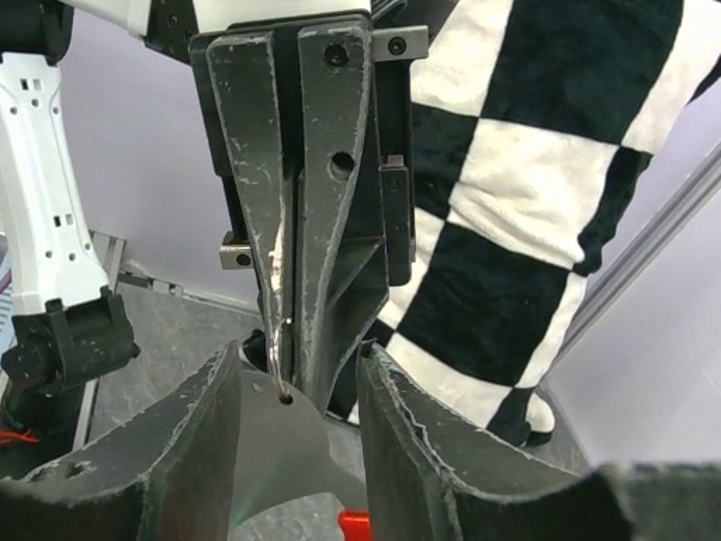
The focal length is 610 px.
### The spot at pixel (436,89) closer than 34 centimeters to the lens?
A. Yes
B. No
B

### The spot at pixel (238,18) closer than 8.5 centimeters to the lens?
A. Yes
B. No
B

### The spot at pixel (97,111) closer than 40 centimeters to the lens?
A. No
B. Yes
A

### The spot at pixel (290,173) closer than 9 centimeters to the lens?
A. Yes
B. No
B

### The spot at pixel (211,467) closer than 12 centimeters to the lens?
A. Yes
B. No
A

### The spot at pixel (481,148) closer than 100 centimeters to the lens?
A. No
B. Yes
B

